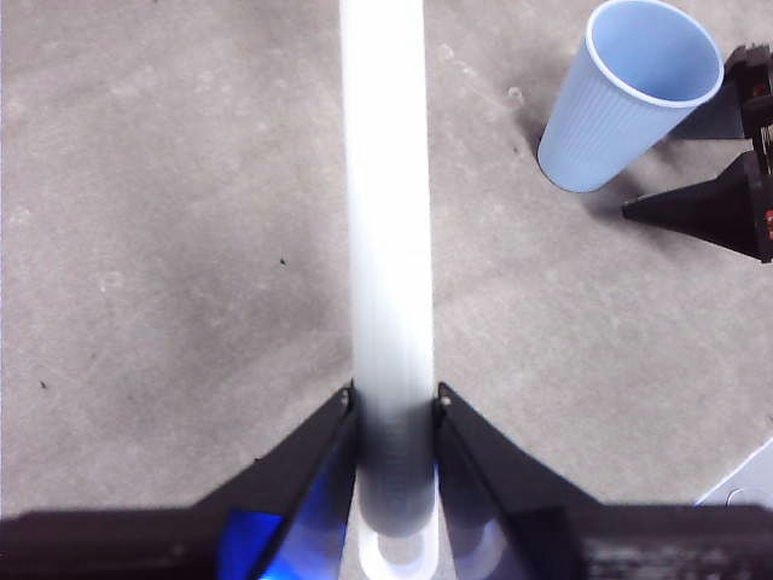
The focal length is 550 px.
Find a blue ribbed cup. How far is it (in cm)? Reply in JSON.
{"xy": [645, 67], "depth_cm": 35.1}
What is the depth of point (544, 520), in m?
0.063
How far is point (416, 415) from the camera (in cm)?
11.7
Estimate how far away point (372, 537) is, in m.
0.122
